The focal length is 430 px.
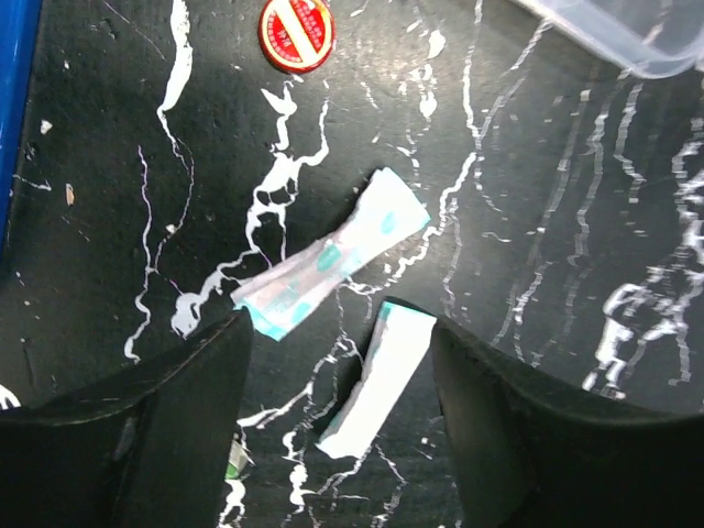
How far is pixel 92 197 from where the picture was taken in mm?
160

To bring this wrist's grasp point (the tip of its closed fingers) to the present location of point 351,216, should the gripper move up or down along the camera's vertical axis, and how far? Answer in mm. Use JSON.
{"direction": "up", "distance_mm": 39}

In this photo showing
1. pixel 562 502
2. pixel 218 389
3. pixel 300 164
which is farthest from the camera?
pixel 300 164

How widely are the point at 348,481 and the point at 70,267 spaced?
17.5 centimetres

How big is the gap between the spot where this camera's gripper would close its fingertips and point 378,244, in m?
0.045

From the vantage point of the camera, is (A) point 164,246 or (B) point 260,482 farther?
(B) point 260,482

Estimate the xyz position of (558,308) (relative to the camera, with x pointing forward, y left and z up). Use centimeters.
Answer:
(21.8, -10.9, -2.1)

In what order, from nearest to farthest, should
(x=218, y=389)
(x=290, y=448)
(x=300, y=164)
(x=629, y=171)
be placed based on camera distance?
(x=218, y=389) → (x=300, y=164) → (x=629, y=171) → (x=290, y=448)

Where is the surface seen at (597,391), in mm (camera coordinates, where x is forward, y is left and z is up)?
(246, -146, -71)

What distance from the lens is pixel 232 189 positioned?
0.168 m

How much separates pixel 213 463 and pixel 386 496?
0.171 metres

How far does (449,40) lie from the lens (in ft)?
0.527

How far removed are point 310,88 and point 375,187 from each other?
0.144 feet

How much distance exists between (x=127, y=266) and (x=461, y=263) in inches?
5.63

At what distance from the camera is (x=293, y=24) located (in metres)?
0.143

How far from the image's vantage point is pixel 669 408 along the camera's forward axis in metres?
0.262

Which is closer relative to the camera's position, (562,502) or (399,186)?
(562,502)

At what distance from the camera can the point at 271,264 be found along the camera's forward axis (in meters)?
0.182

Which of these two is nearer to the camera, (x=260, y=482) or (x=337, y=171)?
(x=337, y=171)

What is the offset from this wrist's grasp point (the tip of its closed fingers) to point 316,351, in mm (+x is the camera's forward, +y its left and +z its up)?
(52, 11, -21)

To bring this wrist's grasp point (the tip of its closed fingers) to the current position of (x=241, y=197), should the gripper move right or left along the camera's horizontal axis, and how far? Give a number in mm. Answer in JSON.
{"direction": "left", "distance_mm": 39}

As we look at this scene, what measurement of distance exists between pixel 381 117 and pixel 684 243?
0.172 meters

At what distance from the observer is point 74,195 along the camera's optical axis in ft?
0.519

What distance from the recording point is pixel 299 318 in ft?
0.629

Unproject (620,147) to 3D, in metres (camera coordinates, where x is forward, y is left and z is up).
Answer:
(0.190, -0.123, 0.053)

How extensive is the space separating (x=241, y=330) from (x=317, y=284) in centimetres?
5.4

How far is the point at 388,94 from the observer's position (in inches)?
6.47
